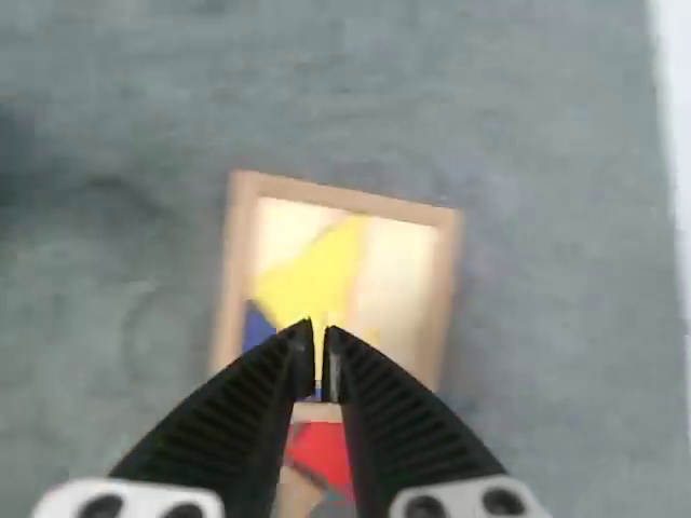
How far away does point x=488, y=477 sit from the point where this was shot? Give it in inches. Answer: 3.1
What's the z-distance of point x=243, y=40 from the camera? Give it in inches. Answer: 9.3
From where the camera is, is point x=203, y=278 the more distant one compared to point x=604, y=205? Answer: No.
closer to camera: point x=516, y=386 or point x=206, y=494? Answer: point x=206, y=494
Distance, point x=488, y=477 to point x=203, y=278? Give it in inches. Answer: 7.3
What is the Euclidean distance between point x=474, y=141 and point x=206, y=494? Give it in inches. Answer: 9.6
